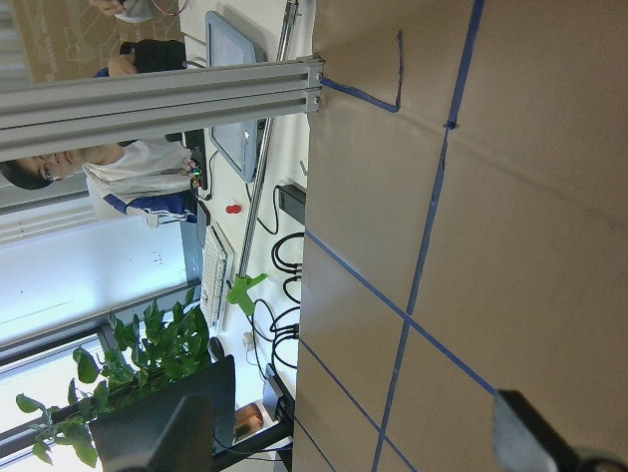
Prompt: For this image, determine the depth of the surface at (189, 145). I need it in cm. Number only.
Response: 121.9

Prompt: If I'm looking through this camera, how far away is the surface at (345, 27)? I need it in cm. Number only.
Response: 53.6

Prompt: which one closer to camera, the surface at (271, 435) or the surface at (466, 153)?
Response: surface at (466, 153)

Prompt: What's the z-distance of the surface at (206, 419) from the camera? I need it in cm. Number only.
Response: 13.9

